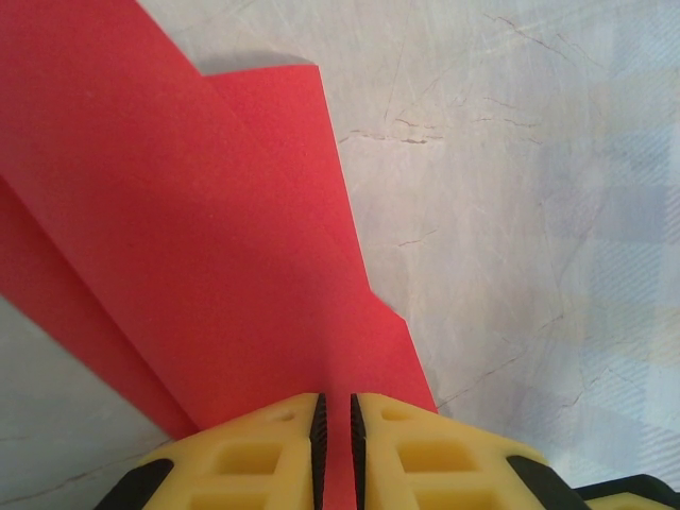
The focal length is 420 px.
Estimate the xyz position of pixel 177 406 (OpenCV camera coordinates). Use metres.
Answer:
(-0.029, 0.028, 0.076)

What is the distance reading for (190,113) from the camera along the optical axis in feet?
0.233

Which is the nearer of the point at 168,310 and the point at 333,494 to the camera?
the point at 168,310

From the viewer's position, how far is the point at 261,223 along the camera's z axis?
0.272ft

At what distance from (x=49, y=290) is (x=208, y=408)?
0.117 ft

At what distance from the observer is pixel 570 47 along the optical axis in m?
0.171

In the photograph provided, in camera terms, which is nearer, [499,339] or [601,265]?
[499,339]

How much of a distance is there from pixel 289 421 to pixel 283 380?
0.053 feet

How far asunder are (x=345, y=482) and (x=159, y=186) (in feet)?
0.274

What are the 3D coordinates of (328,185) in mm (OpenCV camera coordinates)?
(-1, -16, 93)

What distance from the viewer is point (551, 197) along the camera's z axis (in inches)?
6.72

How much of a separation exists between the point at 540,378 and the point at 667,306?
237mm

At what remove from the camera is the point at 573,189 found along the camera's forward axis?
185 mm

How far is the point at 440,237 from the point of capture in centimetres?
12.3

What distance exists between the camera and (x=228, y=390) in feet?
0.270

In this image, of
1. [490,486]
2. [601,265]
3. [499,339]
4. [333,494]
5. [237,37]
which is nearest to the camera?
[490,486]

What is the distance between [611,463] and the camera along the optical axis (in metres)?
0.261

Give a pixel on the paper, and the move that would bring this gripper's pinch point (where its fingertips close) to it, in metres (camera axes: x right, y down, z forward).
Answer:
(214, 244), offset (-0.023, -0.037, -0.016)
